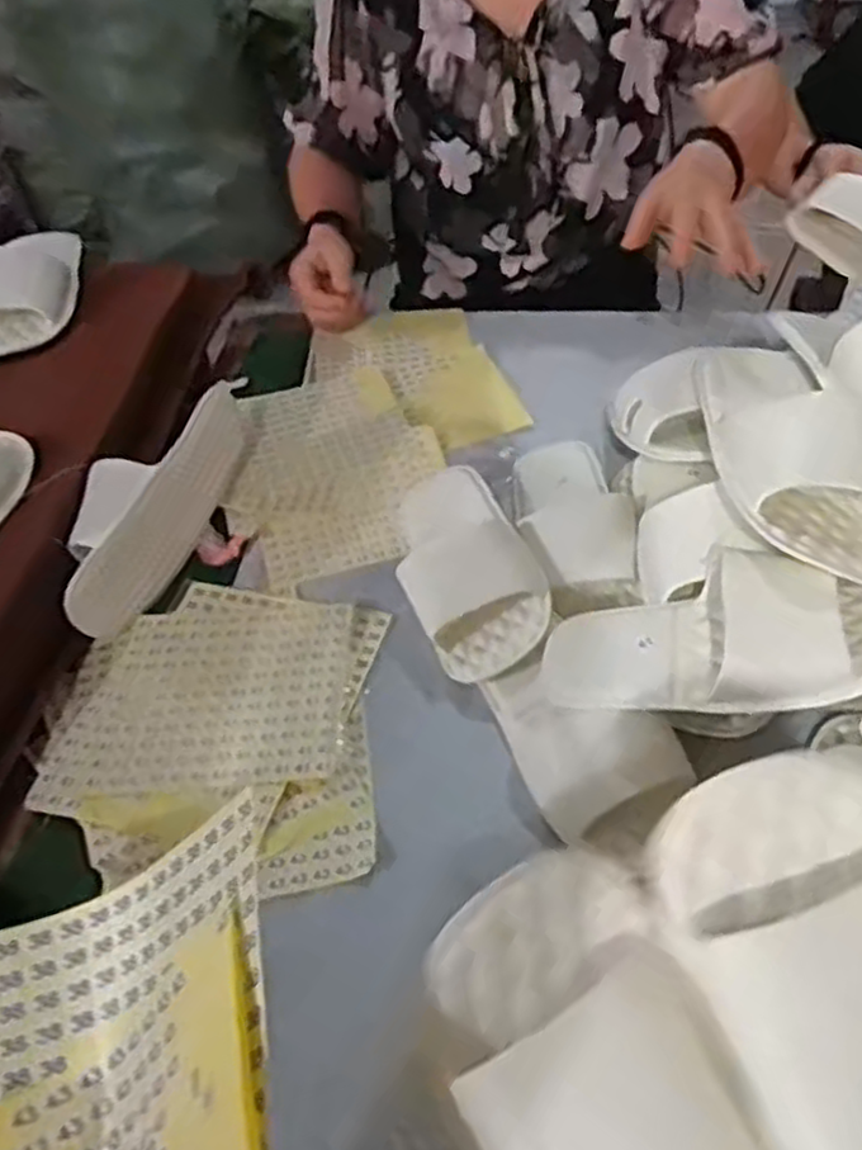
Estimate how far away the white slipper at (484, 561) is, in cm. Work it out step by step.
Edge pixels: (421, 483), (517, 666)
True span parallel to the image plane ≈ 16.8 cm
Span in the image = √((517 − 421)² + (666 − 483)²) = 207 px
Focal length ≈ 880 px
Distance = focal length × true span ÷ span in the image = 880 × 16.8 ÷ 207 = 71.4 cm
